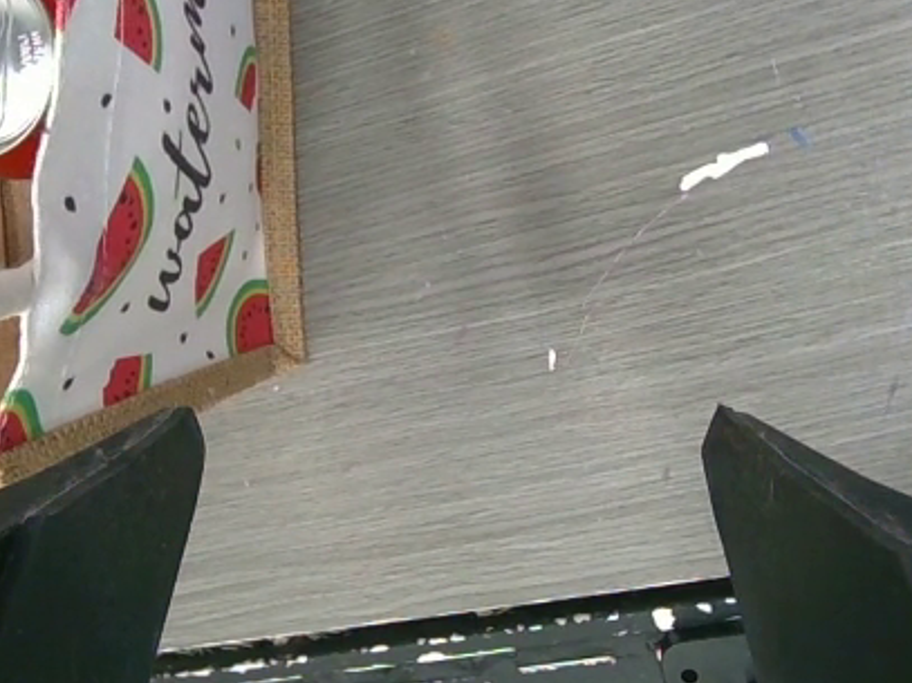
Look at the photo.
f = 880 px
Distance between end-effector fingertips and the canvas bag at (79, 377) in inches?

4.8 inches from the fingertips.

